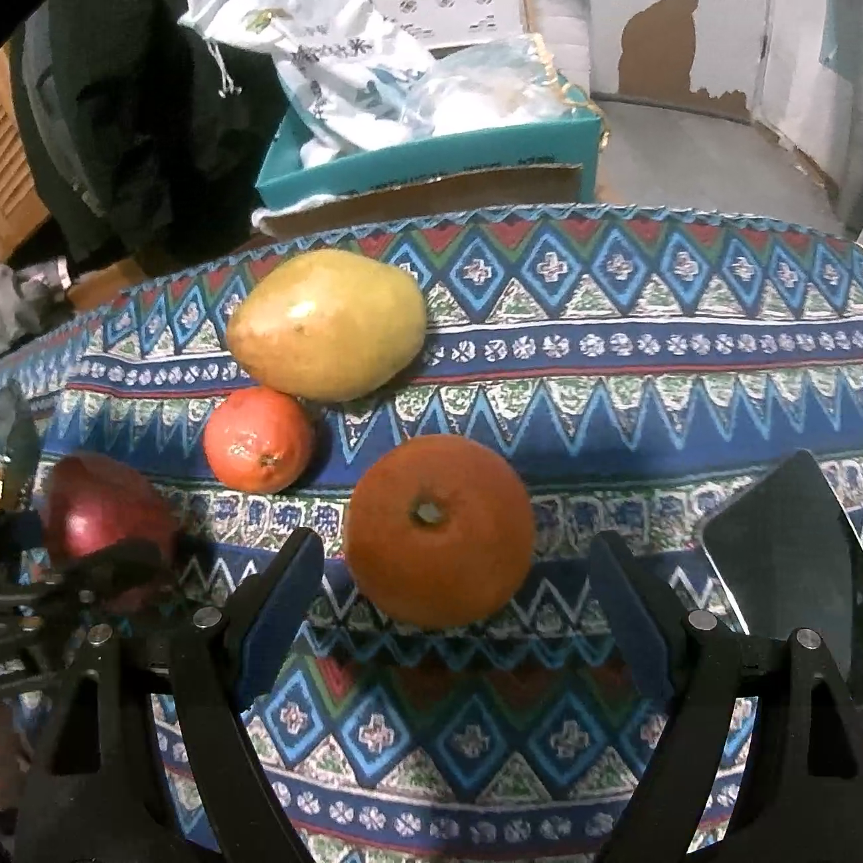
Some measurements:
Operator: What is the depth value of the orange-coloured fruit at (x=441, y=522)? (Unit: cm) Round it. Leave out the unit.
Robot: 11
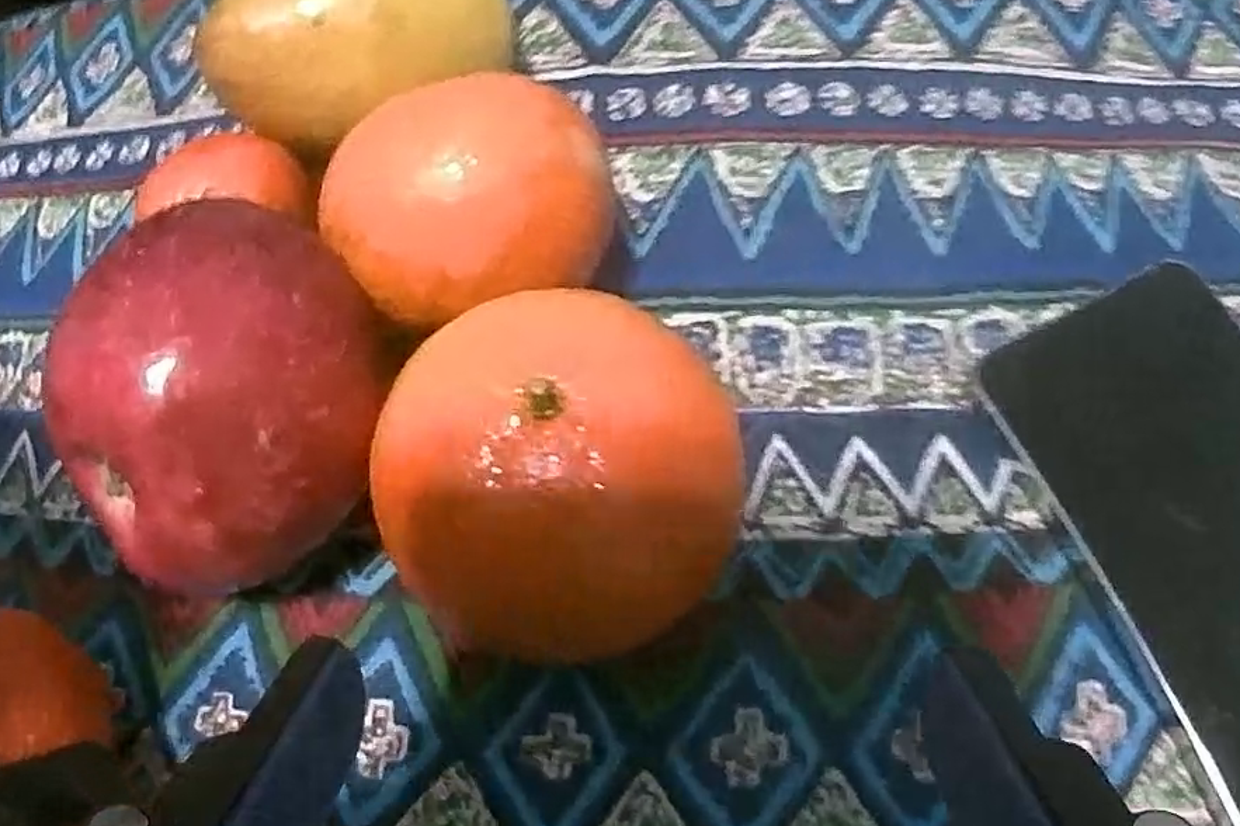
Operator: What is the depth value of the red apple at (x=212, y=361)? (Unit: cm) Round it. Leave out the unit.
Robot: 13
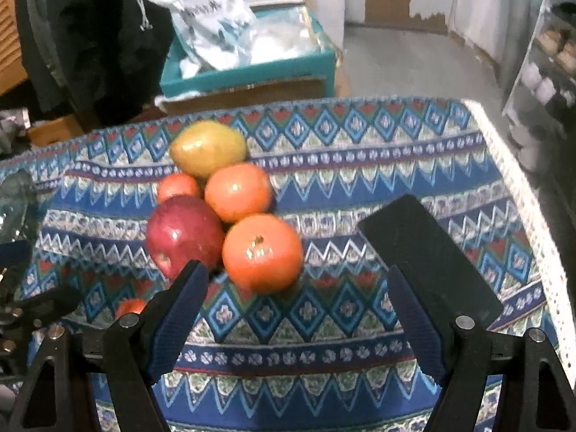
Operator: What is the depth value of the blue zigzag-patterned cloth at (x=305, y=386)? (Unit: cm) Round it. Leave out the unit.
Robot: 18
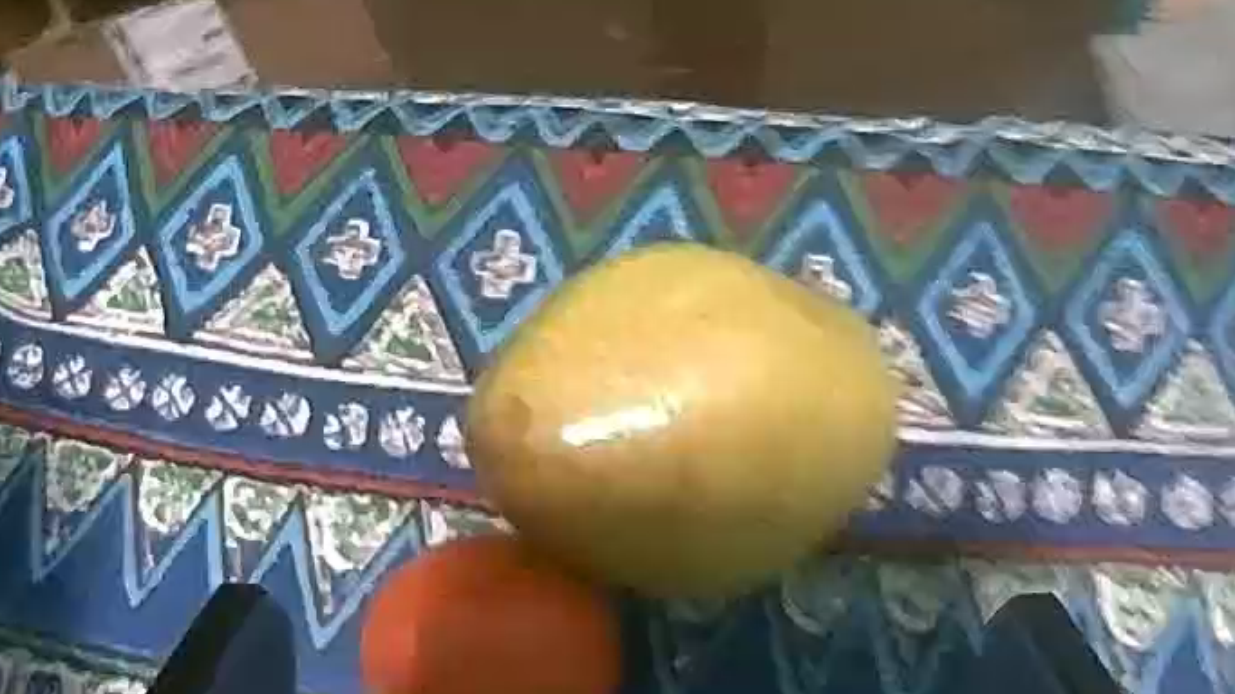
Operator: What is the depth value of the small orange at (x=481, y=649)? (Unit: cm) Round it. Leave out the unit.
Robot: 18
